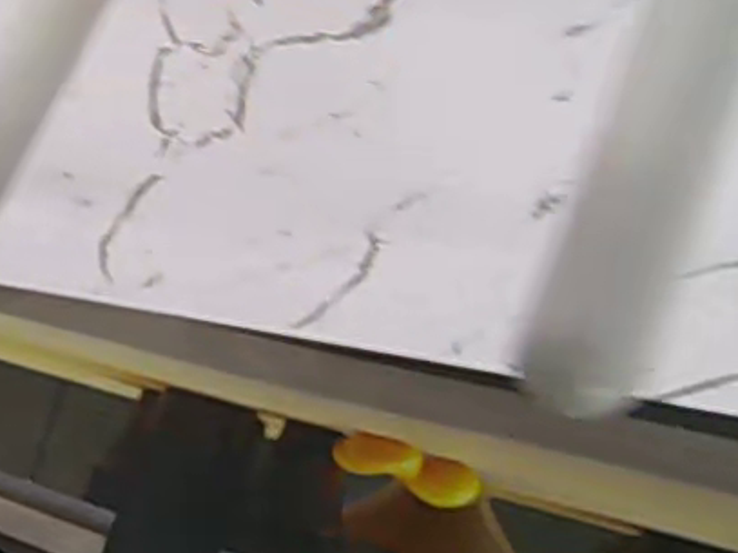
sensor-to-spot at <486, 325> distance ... 37 centimetres.
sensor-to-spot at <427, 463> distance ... 65 centimetres.
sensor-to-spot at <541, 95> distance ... 25 centimetres.
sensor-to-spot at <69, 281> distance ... 49 centimetres.
